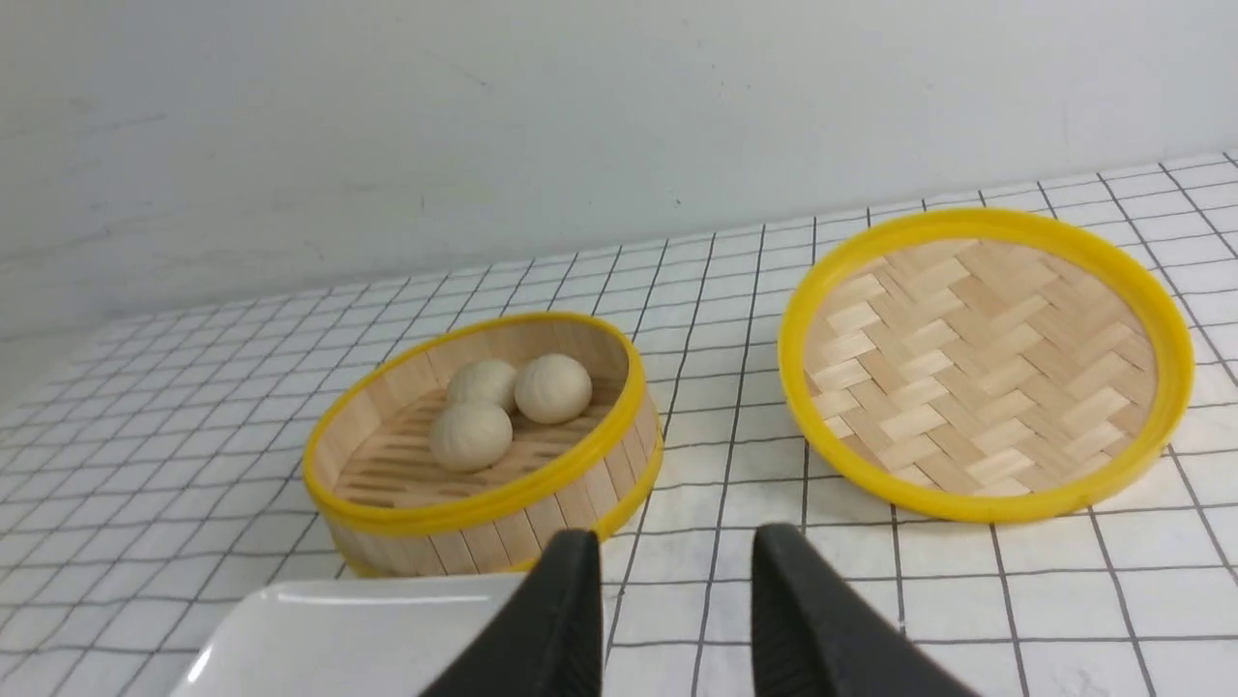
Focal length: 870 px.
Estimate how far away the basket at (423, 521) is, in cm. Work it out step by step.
Real size ≈ 20.1 cm
Edge pixels: (322, 514), (646, 390)
Size in the image = √((646 - 322)² + (514 - 390)²) = 347 px
Distance from the camera = focal length · real size / size in the image = 870 · 20.1 / 347 = 50.4 cm
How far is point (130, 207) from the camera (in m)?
0.976
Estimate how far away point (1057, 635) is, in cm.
38.7
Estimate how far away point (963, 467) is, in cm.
47.2
